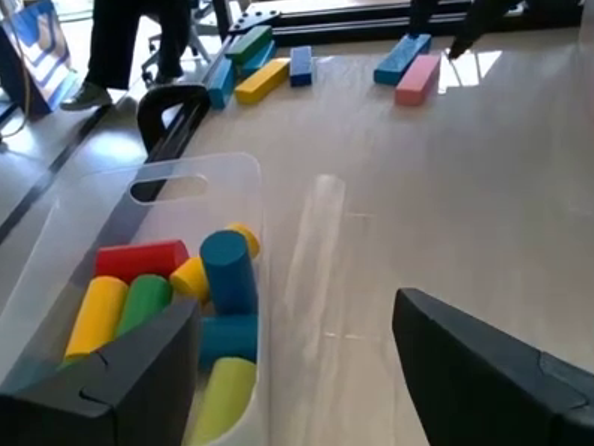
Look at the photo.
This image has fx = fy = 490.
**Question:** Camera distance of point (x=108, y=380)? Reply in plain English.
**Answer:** Point (x=108, y=380) has a depth from the camera of 6.0 cm.

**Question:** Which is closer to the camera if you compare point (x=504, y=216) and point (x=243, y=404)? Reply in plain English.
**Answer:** Of point (x=504, y=216) and point (x=243, y=404), the shallower in depth is point (x=243, y=404).

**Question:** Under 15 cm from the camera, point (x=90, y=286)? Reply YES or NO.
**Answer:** NO

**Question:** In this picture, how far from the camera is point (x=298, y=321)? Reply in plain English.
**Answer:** Point (x=298, y=321) has a depth from the camera of 31.8 cm.

